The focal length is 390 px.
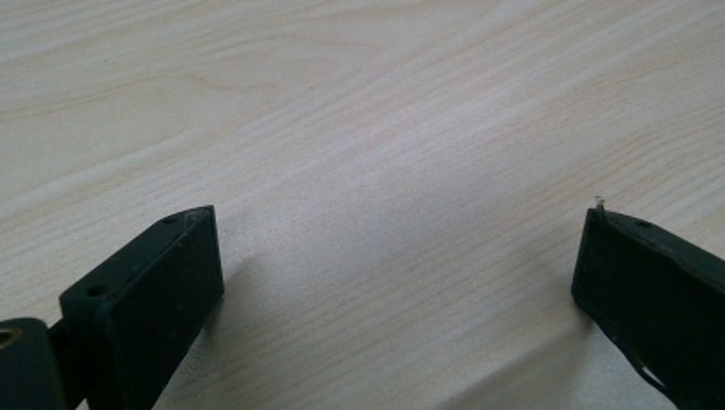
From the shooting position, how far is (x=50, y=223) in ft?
0.369

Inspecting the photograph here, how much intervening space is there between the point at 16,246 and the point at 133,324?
0.080 meters

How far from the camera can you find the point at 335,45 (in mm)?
142

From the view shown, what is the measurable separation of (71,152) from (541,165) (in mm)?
149

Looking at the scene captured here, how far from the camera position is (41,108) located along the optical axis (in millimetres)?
131

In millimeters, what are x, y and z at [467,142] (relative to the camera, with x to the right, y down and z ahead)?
(33, -20, 121)

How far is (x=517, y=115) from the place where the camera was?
0.126 meters

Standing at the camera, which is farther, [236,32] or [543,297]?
[236,32]

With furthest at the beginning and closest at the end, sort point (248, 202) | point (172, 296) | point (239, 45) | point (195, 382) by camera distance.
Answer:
point (239, 45), point (248, 202), point (195, 382), point (172, 296)

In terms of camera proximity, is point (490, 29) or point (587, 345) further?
point (490, 29)

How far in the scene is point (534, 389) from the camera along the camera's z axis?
3.52 inches

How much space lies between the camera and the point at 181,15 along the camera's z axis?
151 mm

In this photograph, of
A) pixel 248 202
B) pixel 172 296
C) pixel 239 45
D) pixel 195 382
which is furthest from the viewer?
pixel 239 45

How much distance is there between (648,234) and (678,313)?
0.015 m

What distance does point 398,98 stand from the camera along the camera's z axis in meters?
0.130

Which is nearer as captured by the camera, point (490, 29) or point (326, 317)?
point (326, 317)

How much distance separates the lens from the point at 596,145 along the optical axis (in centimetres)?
12.0

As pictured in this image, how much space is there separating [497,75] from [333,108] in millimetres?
59

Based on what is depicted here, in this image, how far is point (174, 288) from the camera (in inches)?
2.80

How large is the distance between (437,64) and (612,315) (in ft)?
0.319

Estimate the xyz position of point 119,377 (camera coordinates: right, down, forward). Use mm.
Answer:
(-37, 26, 58)

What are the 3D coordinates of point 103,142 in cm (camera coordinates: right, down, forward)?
(-8.5, -2.1, 12.5)

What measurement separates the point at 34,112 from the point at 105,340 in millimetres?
117
